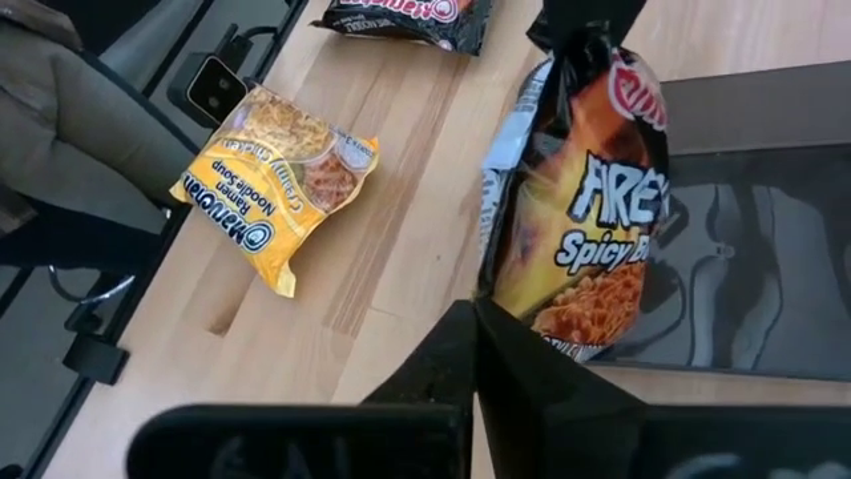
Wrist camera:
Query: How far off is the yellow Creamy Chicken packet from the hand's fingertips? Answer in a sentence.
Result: The separation between the fingertips and the yellow Creamy Chicken packet measures 8.7 inches.
